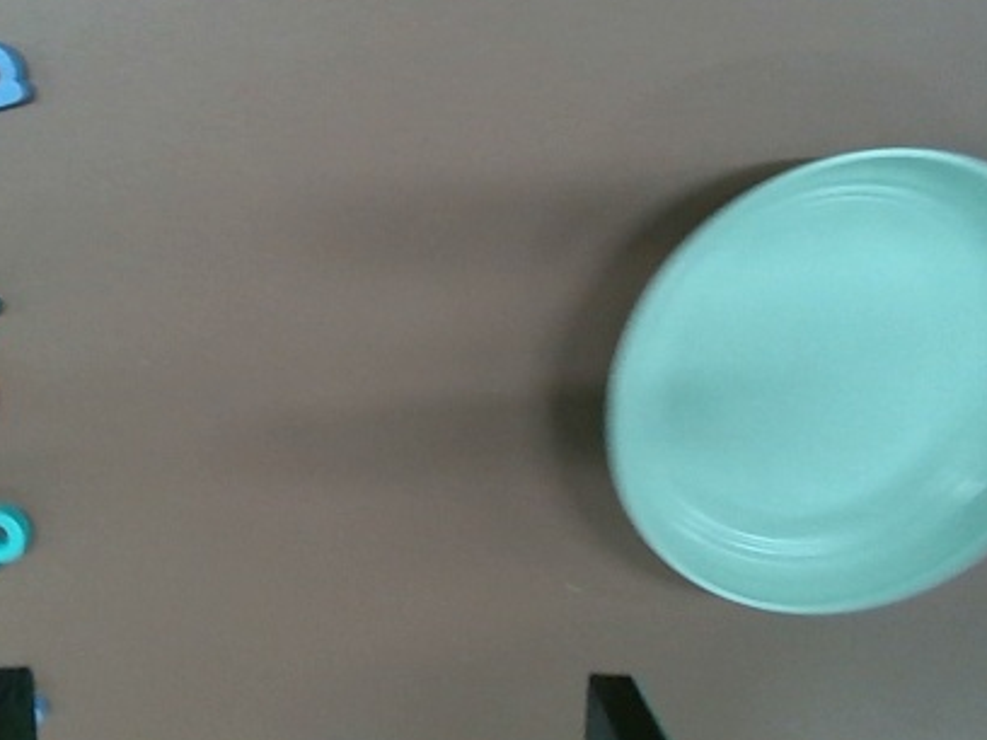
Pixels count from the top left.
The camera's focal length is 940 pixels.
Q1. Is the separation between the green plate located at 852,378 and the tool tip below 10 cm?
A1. no

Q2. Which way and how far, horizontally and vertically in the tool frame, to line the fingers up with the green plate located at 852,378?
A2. right: 21.1 cm, up: 2.3 cm

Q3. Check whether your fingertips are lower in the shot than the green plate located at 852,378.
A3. yes

